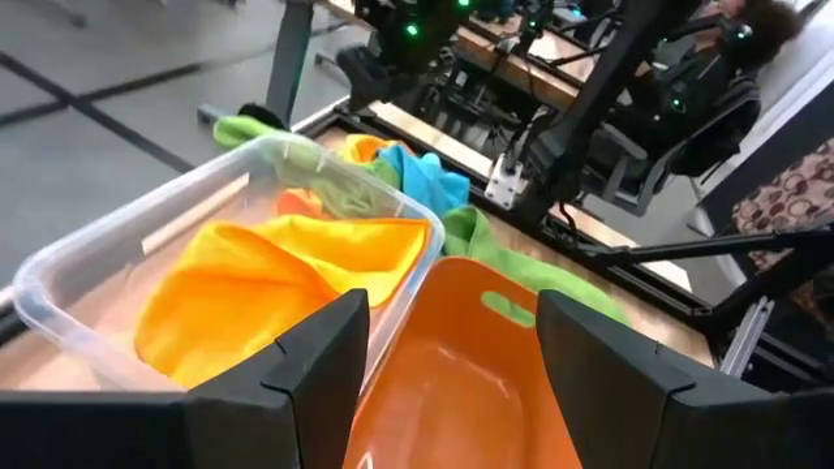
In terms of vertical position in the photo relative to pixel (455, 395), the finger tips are further up.
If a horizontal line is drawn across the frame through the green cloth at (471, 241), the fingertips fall below it.
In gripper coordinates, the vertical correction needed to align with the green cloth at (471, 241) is 130 mm down.
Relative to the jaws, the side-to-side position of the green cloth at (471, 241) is 52 mm right.
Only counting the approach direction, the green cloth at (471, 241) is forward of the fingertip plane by 400 mm.
